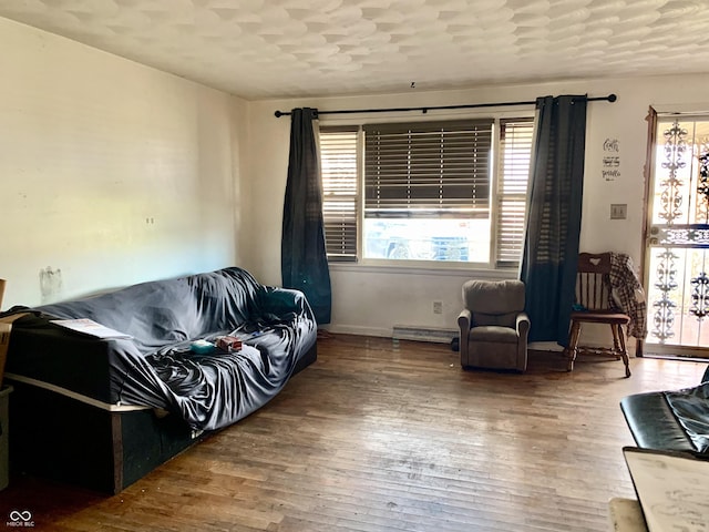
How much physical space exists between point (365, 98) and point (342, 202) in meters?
1.05

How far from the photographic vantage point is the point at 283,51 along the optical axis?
11.6ft

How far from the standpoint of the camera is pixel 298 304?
4309mm

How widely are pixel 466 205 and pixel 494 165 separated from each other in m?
0.44

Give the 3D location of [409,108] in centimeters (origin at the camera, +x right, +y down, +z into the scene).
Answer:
(53, -152, 485)

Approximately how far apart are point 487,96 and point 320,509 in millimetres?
3810

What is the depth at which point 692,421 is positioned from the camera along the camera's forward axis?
6.77ft

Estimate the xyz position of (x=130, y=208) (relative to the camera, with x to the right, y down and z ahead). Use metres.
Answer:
(-1.64, -0.42, 3.70)

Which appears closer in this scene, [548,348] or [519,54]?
[519,54]

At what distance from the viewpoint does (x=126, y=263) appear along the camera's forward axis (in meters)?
3.69

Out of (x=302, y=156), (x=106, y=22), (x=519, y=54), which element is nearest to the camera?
(x=106, y=22)

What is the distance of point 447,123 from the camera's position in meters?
4.77

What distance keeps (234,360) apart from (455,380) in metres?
1.74

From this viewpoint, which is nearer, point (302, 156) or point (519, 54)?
point (519, 54)

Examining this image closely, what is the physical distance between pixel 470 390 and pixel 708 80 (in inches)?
127

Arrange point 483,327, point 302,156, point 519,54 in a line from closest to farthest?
point 519,54
point 483,327
point 302,156

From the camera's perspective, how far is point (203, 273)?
4461 mm

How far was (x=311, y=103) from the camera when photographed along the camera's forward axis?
5129 mm

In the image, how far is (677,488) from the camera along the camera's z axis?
1.16 meters

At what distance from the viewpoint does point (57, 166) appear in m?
3.10

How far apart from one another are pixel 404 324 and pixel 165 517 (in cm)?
324

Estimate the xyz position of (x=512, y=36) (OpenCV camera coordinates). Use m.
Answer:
(0.99, -1.45, 3.18)

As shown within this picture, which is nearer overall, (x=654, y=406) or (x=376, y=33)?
(x=654, y=406)
